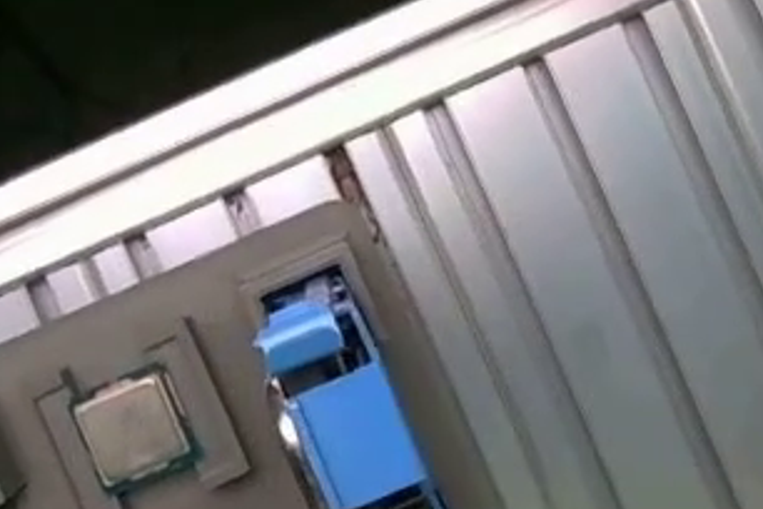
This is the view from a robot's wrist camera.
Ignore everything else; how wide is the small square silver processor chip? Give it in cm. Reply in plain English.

It measures about 3.4 cm.

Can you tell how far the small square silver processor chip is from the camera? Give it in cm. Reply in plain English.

Around 34.2 cm.

